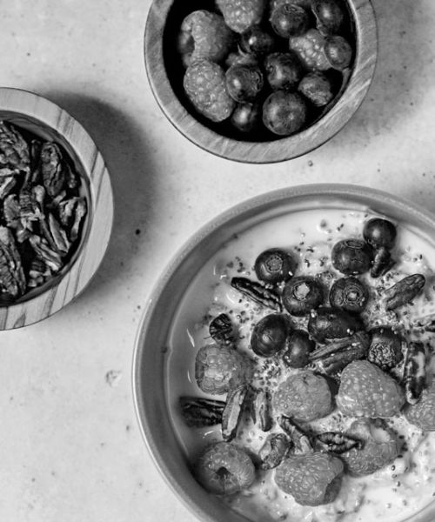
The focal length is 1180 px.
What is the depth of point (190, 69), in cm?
39.3
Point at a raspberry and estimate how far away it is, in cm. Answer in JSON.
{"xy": [311, 478], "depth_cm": 38.6}
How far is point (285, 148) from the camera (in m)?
0.385
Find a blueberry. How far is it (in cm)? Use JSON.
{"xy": [332, 324], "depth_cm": 39.5}
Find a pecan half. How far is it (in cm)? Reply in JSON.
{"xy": [414, 371], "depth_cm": 39.5}
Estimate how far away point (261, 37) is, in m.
0.391
